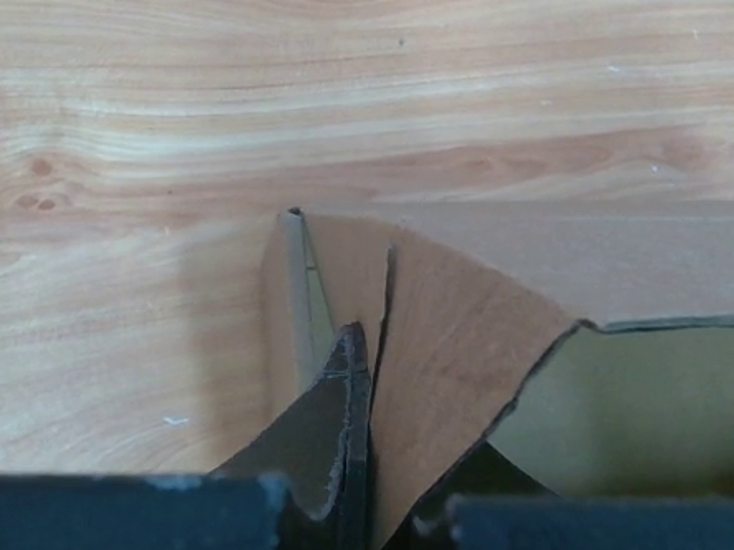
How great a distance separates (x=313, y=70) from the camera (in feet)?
0.775

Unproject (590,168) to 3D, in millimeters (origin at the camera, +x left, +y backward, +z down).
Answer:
(-82, -260, -39)

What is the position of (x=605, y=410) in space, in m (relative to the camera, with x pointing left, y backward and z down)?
(-0.079, -0.236, 0.045)

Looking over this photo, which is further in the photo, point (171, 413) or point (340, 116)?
point (340, 116)

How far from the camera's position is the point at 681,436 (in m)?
0.241

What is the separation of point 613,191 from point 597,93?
37 millimetres

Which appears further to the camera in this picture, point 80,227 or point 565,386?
point 565,386

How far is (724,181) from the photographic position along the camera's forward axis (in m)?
0.274

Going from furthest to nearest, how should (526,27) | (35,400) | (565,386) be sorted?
(526,27), (565,386), (35,400)

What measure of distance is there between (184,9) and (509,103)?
0.115m

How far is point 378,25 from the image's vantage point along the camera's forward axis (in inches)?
9.57

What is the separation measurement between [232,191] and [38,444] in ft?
0.307

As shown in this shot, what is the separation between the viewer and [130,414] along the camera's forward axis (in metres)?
0.214

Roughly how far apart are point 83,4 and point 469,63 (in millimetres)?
128

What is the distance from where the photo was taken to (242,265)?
8.89 inches

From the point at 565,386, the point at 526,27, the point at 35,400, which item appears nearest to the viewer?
the point at 35,400

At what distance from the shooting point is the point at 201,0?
0.229 meters

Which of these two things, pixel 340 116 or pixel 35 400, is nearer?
pixel 35 400

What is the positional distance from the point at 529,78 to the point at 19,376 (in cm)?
19.4

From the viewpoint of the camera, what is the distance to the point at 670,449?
0.787 feet

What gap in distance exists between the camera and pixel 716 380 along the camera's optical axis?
0.803 feet

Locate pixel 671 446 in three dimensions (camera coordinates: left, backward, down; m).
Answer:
(-0.103, -0.240, 0.058)

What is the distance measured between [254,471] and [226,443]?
0.146 metres
